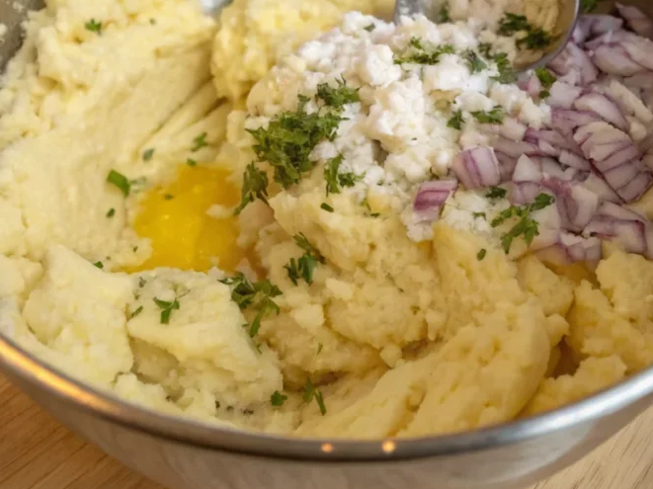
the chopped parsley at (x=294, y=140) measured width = 2 cm
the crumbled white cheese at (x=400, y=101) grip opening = 8 cm
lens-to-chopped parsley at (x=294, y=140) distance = 31 cm
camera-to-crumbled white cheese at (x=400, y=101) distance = 31 cm
